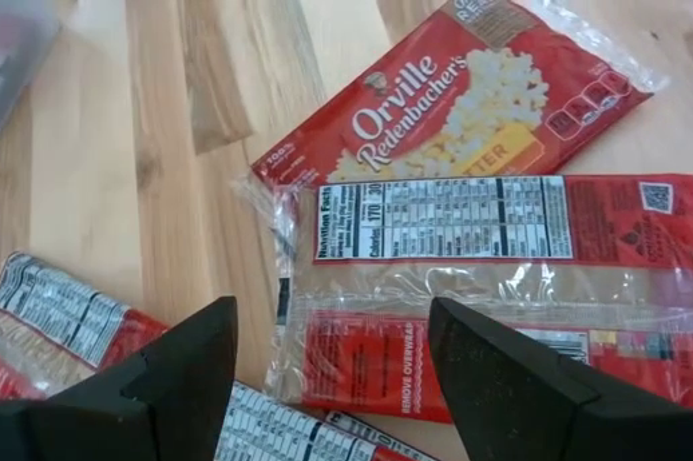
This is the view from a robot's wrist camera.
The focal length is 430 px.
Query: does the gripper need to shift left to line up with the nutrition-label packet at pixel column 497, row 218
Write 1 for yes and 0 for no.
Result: 0
